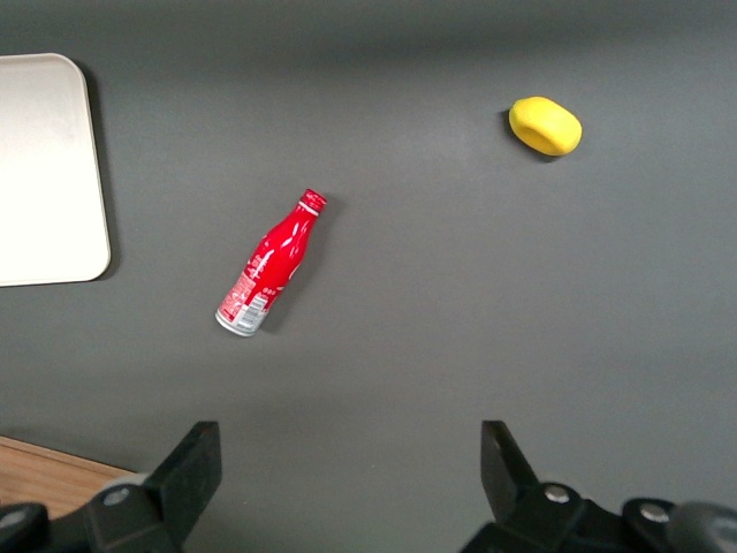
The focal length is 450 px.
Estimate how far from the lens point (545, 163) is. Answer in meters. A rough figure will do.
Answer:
0.54m
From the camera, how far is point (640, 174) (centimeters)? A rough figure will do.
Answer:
54cm
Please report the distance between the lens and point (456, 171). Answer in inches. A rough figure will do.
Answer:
21in
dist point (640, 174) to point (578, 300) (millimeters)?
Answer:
171mm
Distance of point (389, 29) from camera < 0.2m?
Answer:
nope
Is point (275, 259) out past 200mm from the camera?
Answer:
yep
